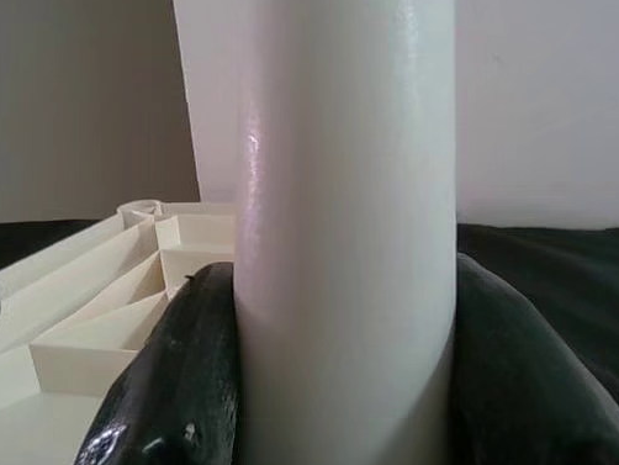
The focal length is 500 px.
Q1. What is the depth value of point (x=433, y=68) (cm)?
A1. 6.7cm

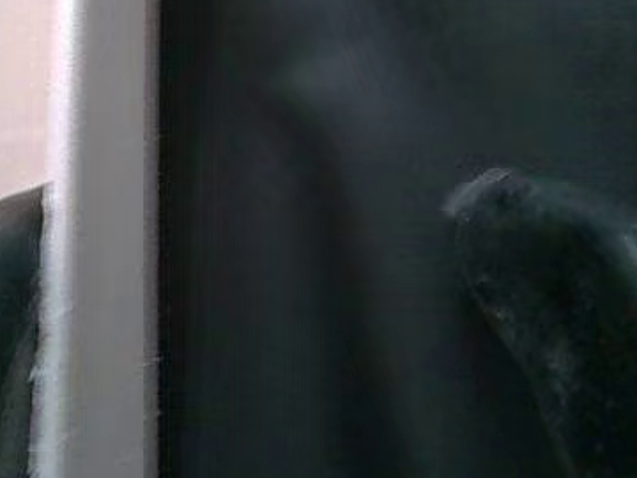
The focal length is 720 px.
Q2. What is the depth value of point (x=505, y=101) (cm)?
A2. 11.4cm

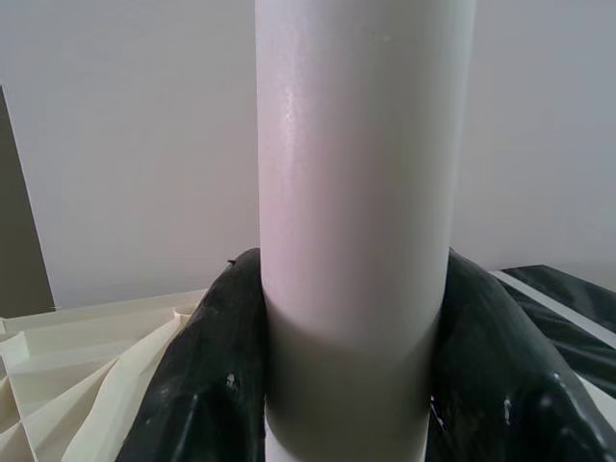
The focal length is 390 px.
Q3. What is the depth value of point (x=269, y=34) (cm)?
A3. 6.1cm

